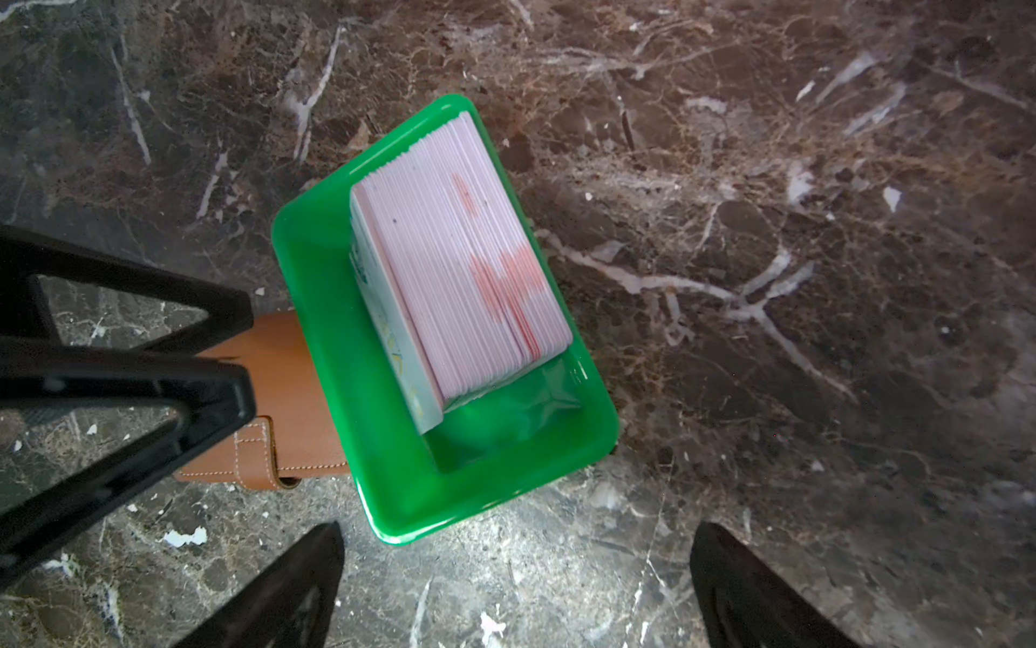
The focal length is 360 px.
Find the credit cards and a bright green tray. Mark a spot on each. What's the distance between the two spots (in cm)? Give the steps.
Credit cards: at (465, 269), depth ≈ 12.4 cm
Bright green tray: at (393, 477), depth ≈ 14.0 cm
Difference in the image plane ≈ 7.8 cm
Depth difference = 14.0 - 12.4 = 1.6 cm
Distance = √(difference in the image plane² + depth difference²) = √(7.8² + 1.6²) = 8.0 cm
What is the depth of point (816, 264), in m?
0.138
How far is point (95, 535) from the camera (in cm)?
21.9
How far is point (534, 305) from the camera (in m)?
0.118
